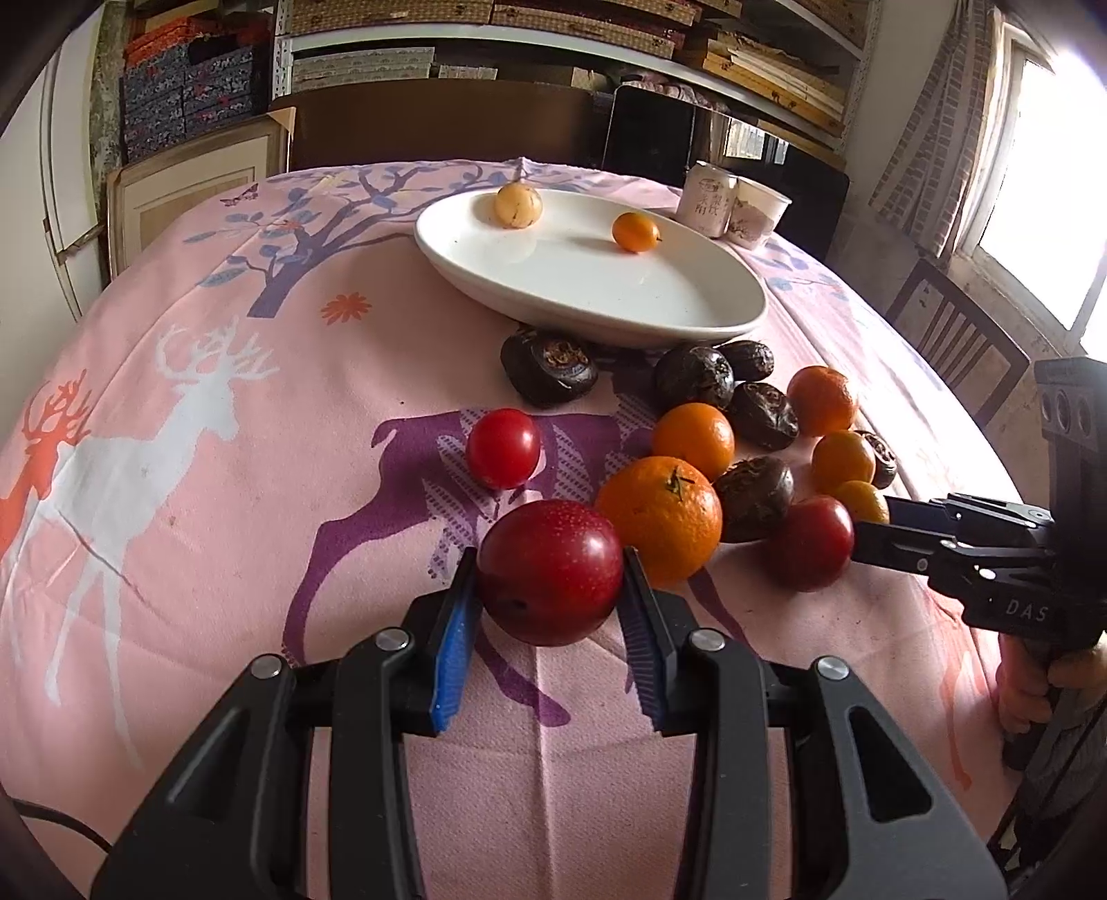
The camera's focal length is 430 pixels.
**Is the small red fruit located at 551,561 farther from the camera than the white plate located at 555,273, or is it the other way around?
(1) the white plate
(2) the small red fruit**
1

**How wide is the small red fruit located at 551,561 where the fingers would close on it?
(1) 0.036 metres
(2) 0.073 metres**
1

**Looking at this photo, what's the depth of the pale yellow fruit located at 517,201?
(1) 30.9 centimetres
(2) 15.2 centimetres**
1

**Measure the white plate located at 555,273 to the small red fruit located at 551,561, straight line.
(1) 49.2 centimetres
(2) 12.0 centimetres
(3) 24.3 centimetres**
3

